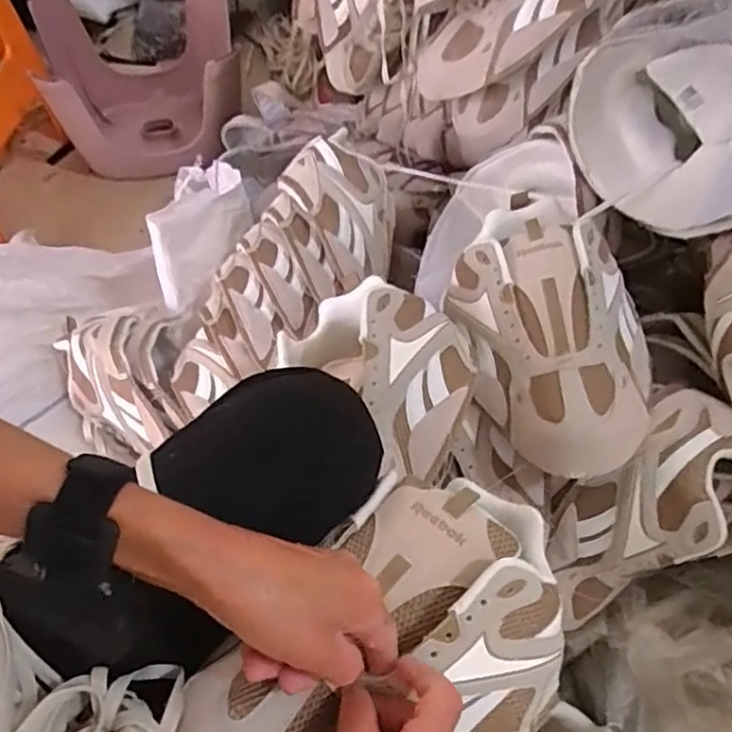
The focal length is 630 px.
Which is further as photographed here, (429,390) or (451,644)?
(429,390)

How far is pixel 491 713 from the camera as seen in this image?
12.87 inches

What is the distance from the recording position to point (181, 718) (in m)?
0.29

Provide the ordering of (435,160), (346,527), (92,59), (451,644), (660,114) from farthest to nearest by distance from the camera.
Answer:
(92,59) > (435,160) > (660,114) > (346,527) > (451,644)

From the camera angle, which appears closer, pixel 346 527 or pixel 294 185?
pixel 346 527

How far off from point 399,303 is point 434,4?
14.49 inches

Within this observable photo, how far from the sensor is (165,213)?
0.67 meters

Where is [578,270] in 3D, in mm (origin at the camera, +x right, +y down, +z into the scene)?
(171, -70, 542)

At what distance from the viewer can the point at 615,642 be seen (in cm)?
57.0

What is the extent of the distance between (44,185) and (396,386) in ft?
2.61

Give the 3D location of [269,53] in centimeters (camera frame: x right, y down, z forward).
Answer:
(-18.7, -56.2, 128.4)

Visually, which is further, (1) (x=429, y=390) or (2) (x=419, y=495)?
(1) (x=429, y=390)

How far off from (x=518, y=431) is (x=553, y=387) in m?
0.04

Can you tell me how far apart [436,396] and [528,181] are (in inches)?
14.94

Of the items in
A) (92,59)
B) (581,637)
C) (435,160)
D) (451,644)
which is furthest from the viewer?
(92,59)

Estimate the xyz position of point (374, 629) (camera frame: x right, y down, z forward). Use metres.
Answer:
(0.004, 0.128, 0.283)

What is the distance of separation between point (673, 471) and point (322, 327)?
315 mm

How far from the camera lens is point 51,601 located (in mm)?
278

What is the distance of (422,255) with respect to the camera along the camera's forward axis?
2.456 ft

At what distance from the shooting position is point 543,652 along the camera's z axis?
0.34 meters

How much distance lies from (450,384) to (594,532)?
0.18m

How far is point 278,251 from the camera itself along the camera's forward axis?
2.278 feet

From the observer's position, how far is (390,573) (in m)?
0.34
